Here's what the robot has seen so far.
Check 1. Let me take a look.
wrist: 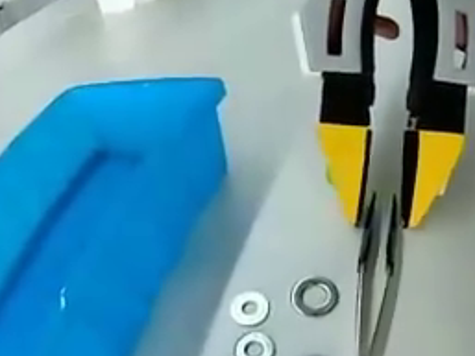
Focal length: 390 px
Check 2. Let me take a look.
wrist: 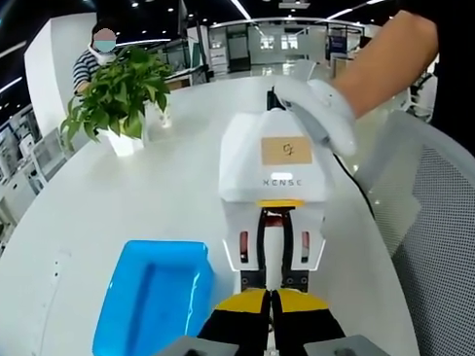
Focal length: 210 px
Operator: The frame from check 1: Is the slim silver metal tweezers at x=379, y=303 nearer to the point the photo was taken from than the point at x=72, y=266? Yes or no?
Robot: Yes.
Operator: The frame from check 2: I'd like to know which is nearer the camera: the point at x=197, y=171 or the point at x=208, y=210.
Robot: The point at x=208, y=210 is in front.
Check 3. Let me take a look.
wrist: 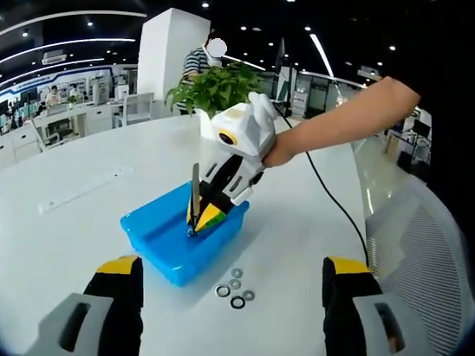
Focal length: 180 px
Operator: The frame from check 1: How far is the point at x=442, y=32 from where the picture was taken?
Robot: It's roughly 5 inches from the lens.
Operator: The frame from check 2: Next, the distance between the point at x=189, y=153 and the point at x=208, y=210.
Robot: Just about 9 inches.
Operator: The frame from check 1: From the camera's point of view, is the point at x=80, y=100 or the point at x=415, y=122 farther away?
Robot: Probably the point at x=80, y=100.
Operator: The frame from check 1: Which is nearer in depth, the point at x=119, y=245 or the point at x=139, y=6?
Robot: Closer: the point at x=119, y=245
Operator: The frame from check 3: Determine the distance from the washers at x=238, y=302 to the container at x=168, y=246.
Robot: Roughly 5 inches in a straight line.
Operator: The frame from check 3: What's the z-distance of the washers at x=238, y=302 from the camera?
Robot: Its depth is about 7 inches.
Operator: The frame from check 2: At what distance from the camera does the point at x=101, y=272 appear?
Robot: It's 10 inches away.
